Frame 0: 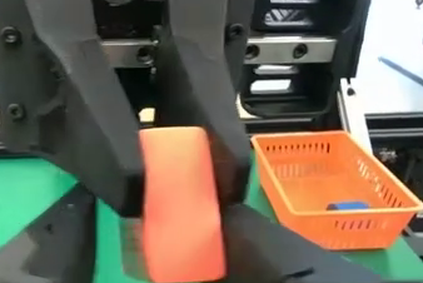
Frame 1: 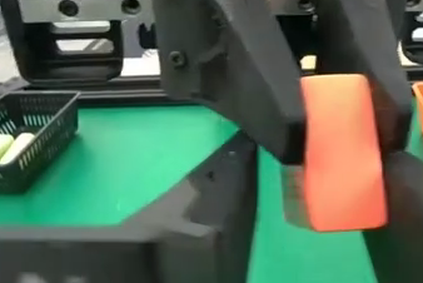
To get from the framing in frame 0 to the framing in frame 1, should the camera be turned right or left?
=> Left
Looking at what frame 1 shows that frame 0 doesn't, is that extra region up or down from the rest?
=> Down
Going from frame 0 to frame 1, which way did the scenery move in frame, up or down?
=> Up
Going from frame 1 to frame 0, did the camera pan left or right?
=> Right
